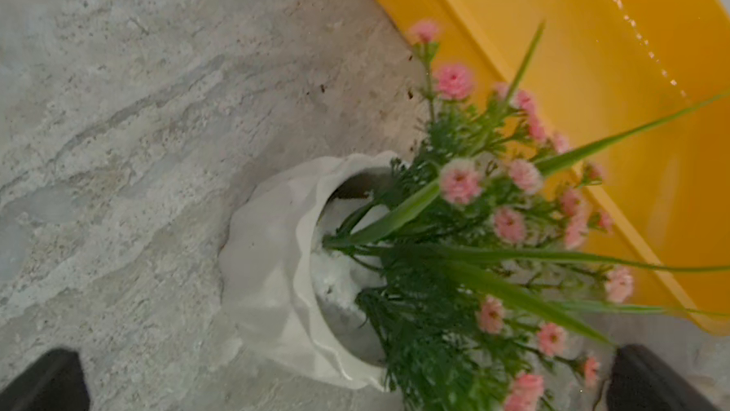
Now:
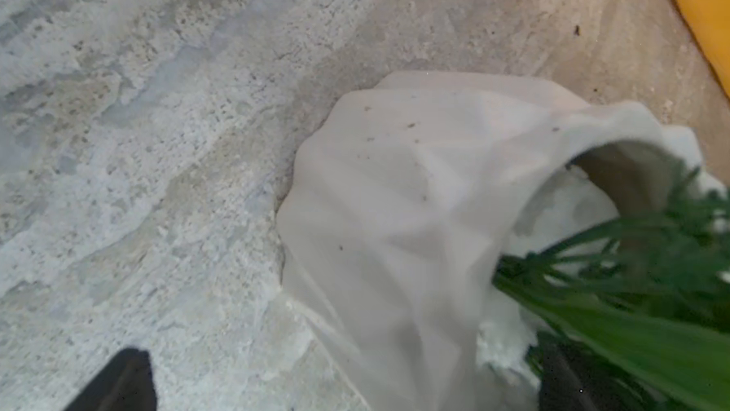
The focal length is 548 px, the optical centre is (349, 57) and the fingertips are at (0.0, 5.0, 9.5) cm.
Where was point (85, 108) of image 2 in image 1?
[110, 187]
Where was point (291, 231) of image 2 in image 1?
[226, 267]
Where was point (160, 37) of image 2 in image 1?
[153, 148]
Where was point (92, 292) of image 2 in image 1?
[106, 299]
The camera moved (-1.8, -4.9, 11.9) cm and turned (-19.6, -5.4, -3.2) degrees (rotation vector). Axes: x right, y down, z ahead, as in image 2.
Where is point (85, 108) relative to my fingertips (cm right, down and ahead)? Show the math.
Same point in image 1: (110, 187)
Lens distortion: small, but non-square pixels can throw off triangulation
Depth by eye ≈ 13.5 cm
Right of the camera = (x − centre x) × depth ÷ focal length = (85 − 349) × 13.5 ÷ 548 = -6.5 cm
Down from the camera = (y − centre y) × depth ÷ focal length = (108 − 57) × 13.5 ÷ 548 = 1.3 cm
From the fingertips = (right, down, depth) − fingertips = (-6.5, 1.3, 13.5) − (0.0, 5.0, 9.5) = (-6.5, -3.7, 4.0) cm
Between the fingers? no
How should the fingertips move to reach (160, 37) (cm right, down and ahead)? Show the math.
Same point in image 1: (153, 148)
Lens distortion: small, but non-square pixels can throw off triangulation
Depth by eye ≈ 14.2 cm
Right of the camera = (x − centre x) × depth ÷ focal length = (160 − 349) × 14.2 ÷ 548 = -4.9 cm
Down from the camera = (y − centre y) × depth ÷ focal length = (37 − 57) × 14.2 ÷ 548 = -0.5 cm
From the fingertips = (right, down, depth) − fingertips = (-4.9, -0.5, 14.2) − (0.0, 5.0, 9.5) = (-4.9, -5.5, 4.7) cm
Between the fingers? no
